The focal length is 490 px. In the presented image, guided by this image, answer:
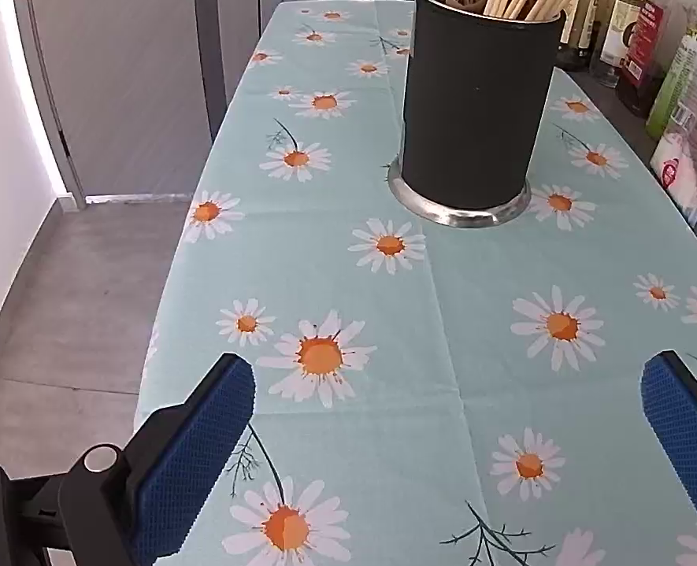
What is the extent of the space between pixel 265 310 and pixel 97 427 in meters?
1.136

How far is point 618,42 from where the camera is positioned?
1.624 ft

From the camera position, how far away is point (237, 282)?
33.0cm

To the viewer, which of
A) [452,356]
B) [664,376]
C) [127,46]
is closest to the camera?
[664,376]

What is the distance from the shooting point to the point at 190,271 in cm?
33.6

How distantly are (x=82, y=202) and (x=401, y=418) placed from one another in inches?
73.24

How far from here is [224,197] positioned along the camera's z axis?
15.33 inches

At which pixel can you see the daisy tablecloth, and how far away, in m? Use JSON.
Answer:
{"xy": [449, 325], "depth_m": 0.302}

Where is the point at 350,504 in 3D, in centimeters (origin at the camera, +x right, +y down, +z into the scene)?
(-0.3, 11.2, 22.9)

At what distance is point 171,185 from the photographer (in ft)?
5.567

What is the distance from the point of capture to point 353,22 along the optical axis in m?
0.670

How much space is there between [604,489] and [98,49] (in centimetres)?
164.6

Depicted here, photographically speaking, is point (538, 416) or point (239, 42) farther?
point (239, 42)

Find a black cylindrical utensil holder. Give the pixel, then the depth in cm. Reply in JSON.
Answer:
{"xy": [476, 105], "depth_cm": 29.5}

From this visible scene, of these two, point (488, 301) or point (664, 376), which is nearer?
point (664, 376)

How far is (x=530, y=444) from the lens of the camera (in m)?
0.245

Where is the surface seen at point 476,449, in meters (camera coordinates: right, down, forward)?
(0.065, 0.091, 0.246)

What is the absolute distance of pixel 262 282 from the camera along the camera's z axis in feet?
1.080

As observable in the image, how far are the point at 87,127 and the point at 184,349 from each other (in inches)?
61.71
